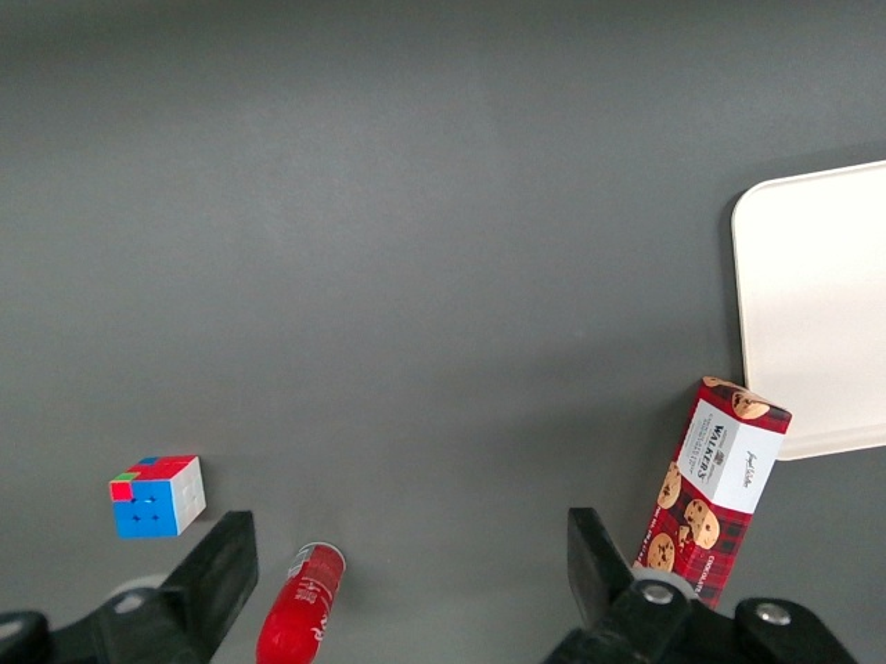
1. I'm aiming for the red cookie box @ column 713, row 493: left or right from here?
Right.
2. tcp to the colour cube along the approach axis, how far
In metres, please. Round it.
0.28 metres.
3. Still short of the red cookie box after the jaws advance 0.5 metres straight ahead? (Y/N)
N.
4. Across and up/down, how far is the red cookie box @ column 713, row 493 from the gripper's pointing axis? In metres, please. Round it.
Right: 0.24 metres, then down: 0.12 metres.
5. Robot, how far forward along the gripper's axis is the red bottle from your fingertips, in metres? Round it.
0.22 metres.
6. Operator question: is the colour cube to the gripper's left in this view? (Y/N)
Y.
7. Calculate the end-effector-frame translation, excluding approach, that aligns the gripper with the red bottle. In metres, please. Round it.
Left: 0.10 metres, then down: 0.20 metres.
